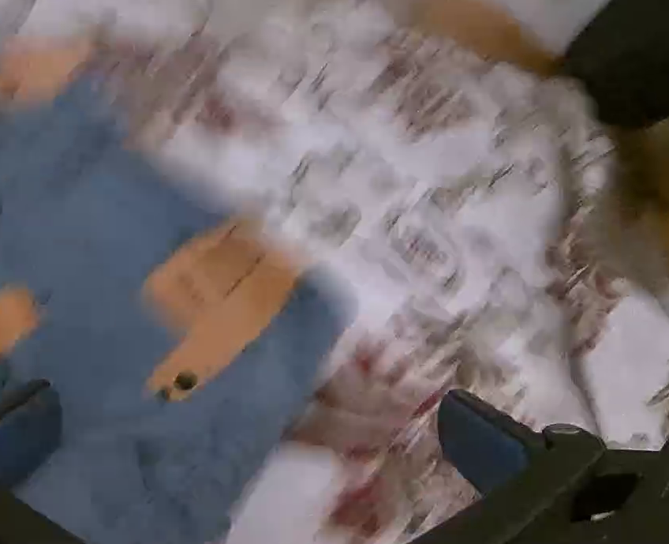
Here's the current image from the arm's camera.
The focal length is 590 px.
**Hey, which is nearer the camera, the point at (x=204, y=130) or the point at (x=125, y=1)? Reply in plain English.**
That's the point at (x=204, y=130).

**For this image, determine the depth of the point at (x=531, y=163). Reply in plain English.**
Estimated at 54.3 cm.

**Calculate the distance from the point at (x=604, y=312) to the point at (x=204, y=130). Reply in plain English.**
30.1 cm

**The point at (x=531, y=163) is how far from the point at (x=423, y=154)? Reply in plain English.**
About 11.9 cm apart.

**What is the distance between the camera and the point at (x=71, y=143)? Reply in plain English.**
Roughly 19.8 cm.

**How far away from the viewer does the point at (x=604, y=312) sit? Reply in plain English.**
It's 39.7 cm away.

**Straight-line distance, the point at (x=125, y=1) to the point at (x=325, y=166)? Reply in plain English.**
Roughly 21.0 cm in a straight line.

